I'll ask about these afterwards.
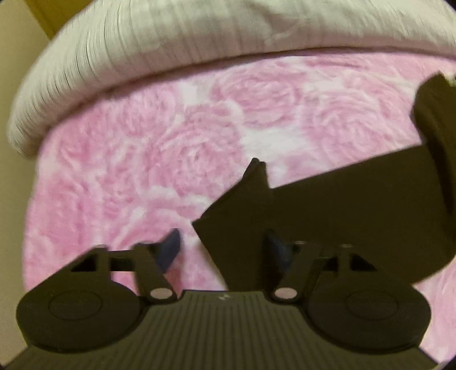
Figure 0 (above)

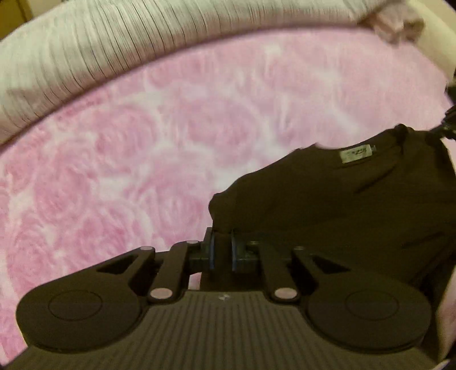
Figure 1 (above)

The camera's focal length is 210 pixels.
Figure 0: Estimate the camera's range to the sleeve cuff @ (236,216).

Somewhere near 6.9 inches.

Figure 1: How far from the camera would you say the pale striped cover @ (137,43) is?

It's about 11.0 inches away.

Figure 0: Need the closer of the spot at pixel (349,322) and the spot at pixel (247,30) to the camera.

The nearer one is the spot at pixel (349,322).

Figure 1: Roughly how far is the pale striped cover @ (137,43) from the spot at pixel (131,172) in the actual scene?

roughly 9.7 inches

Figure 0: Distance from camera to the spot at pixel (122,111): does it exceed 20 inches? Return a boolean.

false

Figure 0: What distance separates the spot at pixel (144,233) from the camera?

I'd estimate 7.4 inches.

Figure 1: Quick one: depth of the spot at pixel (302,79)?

About 12.7 inches from the camera.

